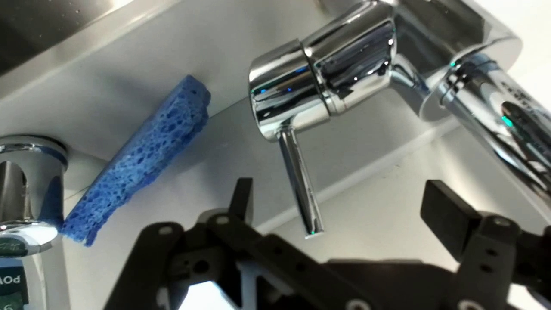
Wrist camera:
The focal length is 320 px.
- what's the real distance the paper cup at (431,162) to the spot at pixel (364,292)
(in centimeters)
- No paper cup in view, so I can't say.
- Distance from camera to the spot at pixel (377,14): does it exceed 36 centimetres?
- No
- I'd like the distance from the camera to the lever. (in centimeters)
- 15.4 centimetres
